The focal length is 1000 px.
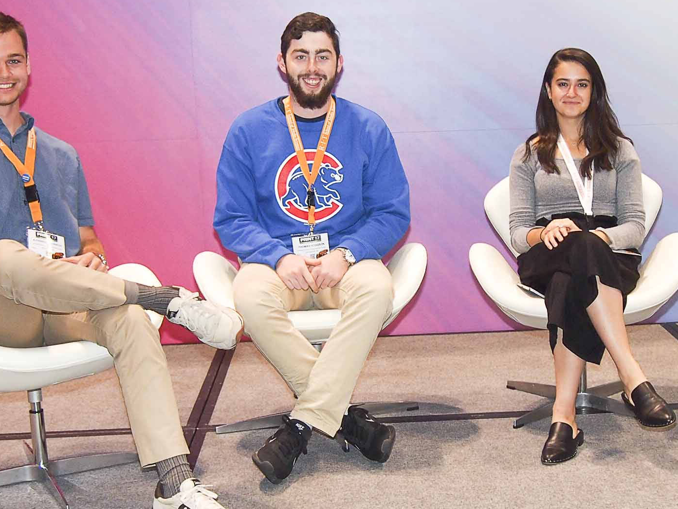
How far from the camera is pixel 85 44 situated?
4516 millimetres

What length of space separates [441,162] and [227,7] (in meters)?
1.16

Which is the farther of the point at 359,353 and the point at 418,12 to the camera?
the point at 418,12

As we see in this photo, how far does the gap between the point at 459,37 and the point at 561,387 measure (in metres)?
1.95

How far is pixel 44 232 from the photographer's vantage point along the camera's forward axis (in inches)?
118

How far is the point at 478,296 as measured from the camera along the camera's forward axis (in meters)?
4.66

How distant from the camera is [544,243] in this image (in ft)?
10.3

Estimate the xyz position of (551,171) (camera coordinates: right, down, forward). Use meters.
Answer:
(0.72, -0.28, 3.33)

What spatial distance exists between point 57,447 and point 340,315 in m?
1.07

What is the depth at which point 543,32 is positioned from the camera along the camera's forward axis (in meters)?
4.44

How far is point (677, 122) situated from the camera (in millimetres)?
4466

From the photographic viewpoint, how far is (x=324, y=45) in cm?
325

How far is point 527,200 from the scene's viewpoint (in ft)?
11.0

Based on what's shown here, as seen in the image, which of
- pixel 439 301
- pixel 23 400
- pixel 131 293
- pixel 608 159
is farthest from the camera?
pixel 439 301

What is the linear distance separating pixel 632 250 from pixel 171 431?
1598 mm

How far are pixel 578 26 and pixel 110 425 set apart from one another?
2622 millimetres

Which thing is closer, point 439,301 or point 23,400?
point 23,400

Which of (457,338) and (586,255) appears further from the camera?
(457,338)

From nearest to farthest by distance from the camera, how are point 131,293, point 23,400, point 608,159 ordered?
point 131,293, point 608,159, point 23,400

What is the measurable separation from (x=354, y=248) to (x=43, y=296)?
3.20 feet

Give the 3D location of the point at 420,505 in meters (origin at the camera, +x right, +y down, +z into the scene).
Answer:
(0.22, 0.68, 2.69)

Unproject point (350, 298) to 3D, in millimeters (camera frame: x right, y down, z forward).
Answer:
(36, 134, 3060)

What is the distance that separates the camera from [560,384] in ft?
10.2
